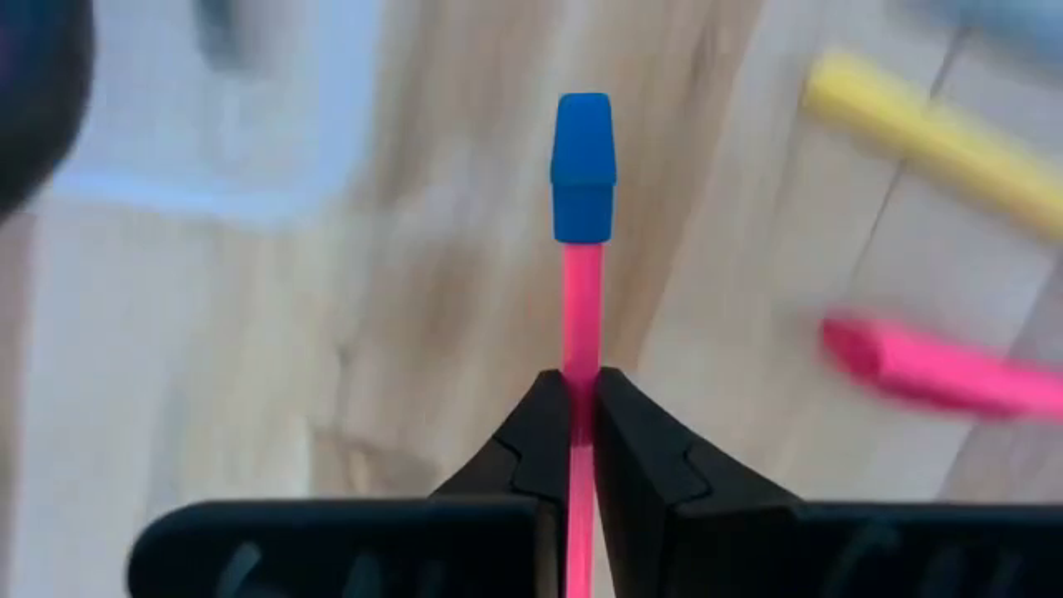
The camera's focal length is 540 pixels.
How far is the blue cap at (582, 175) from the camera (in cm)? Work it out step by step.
Actual size ≈ 2.4 cm
Edges: (582, 93), (582, 243)
Apparent size = 243 - 93 = 150 px
Depth = focal length * actual size / apparent size = 540 * 2.4 / 150 = 8.6 cm
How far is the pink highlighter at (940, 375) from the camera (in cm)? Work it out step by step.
Actual size ≈ 1.6 cm
Edges: (931, 407), (950, 345)
Apparent size = sqrt((950 - 931)^2 + (407 - 345)^2) = 65 px
Depth = focal length * actual size / apparent size = 540 * 1.6 / 65 = 13.3 cm
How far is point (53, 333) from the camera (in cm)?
16.1
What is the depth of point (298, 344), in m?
0.154
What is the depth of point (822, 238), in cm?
13.4
